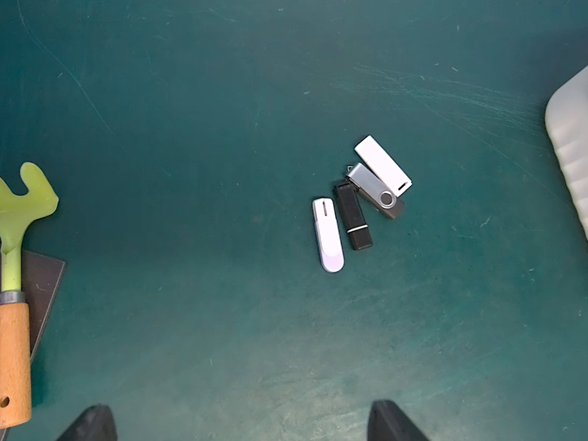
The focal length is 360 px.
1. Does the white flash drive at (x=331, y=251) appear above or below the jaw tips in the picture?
above
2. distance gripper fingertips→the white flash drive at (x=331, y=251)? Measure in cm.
21.6
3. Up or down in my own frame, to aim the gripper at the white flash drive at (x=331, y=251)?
down
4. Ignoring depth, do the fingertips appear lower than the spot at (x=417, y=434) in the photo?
no
